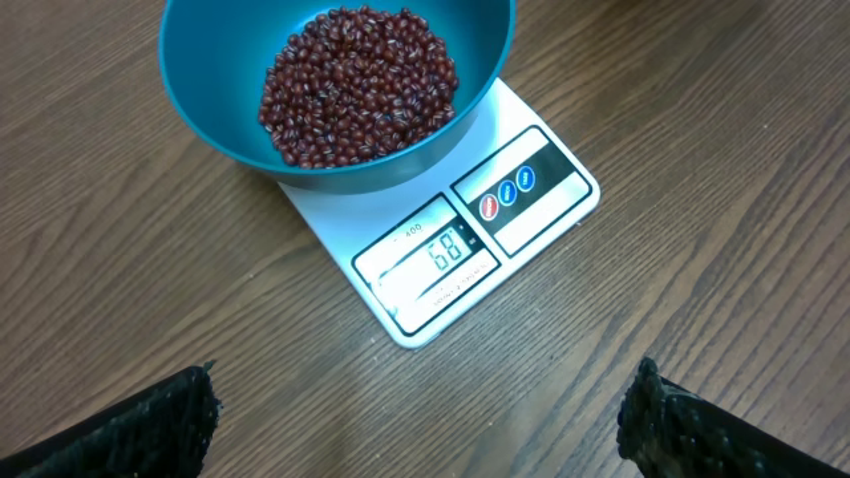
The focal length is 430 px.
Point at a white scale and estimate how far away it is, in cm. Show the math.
Location: (429, 239)
Edge pixels: (344, 272), (544, 122)
Size in pixels = sqrt((544 - 344)**2 + (272 - 122)**2) = 250 px
Real size ~ 15.2 cm
Distance from the camera = focal length * real size / size in pixels = 430 * 15.2 / 250 = 26.1 cm
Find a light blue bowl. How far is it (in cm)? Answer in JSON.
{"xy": [222, 35], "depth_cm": 23.5}
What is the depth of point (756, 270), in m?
0.253
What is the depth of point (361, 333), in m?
0.254
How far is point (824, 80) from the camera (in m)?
0.289
